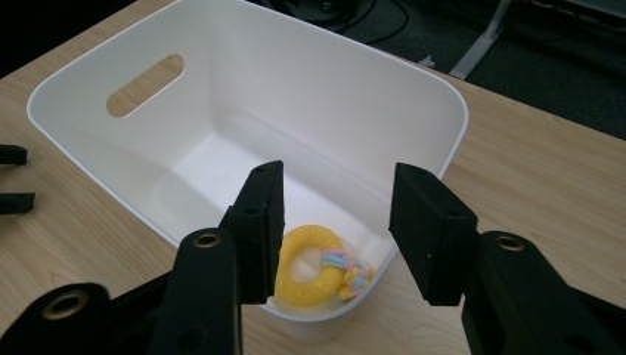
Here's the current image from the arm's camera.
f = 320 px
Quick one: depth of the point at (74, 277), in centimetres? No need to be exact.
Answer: around 30 centimetres
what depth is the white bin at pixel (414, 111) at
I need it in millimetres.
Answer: around 245 millimetres
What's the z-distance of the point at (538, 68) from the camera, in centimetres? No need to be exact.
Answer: around 138 centimetres
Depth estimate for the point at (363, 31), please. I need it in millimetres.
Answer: around 1530 millimetres
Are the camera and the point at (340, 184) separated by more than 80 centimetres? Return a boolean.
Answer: false
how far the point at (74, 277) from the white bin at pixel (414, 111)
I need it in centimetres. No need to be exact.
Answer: around 33 centimetres
